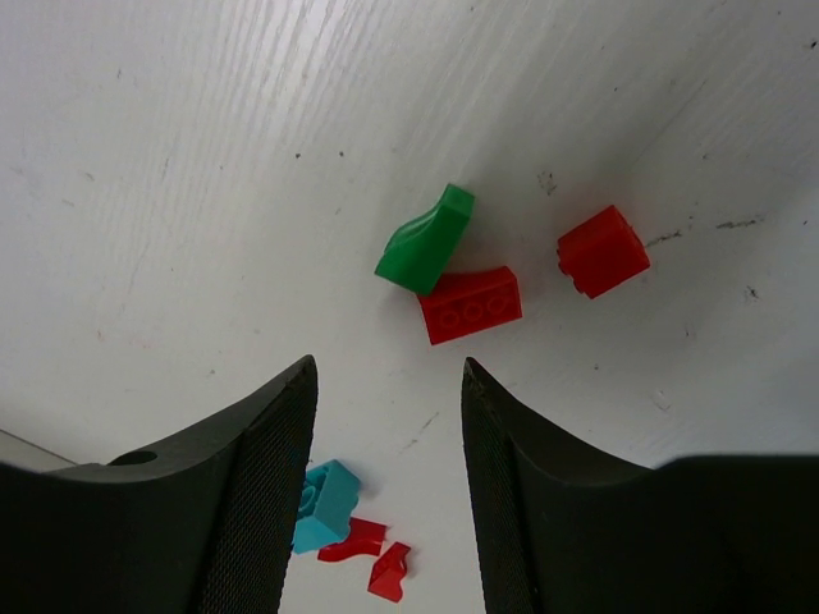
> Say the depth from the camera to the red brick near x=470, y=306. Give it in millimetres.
161 mm
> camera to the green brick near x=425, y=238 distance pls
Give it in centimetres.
15.0 cm
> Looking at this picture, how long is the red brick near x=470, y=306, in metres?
0.032 m
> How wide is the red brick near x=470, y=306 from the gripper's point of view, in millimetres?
19 mm
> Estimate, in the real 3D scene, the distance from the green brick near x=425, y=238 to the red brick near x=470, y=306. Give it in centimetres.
2.8 cm
